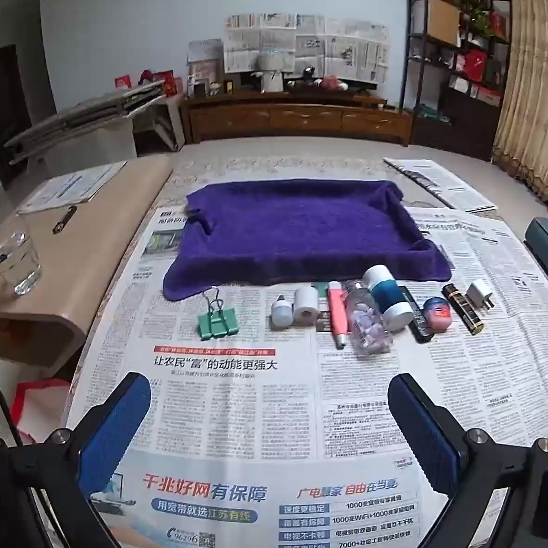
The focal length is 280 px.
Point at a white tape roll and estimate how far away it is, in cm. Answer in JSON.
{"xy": [306, 297], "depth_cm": 30.6}
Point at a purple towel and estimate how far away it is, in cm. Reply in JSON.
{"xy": [278, 231], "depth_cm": 42.3}
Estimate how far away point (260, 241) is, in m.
0.409
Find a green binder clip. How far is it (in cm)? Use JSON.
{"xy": [219, 322], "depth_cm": 30.3}
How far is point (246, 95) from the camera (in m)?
1.719
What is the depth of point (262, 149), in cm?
179.8
